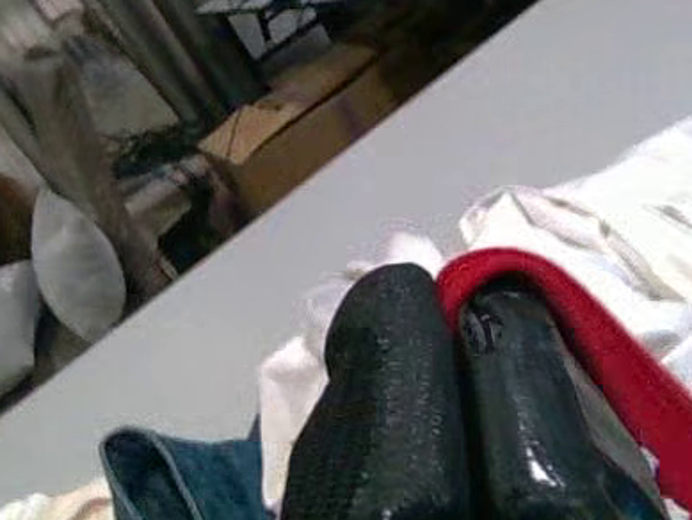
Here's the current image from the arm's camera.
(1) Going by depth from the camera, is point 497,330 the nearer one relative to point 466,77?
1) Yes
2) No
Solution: 1
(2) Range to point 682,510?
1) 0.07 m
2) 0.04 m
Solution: 1
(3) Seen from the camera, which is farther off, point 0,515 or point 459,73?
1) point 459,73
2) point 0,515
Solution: 1
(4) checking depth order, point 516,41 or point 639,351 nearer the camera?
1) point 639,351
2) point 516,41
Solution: 1
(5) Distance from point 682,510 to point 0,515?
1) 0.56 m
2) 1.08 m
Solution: 1
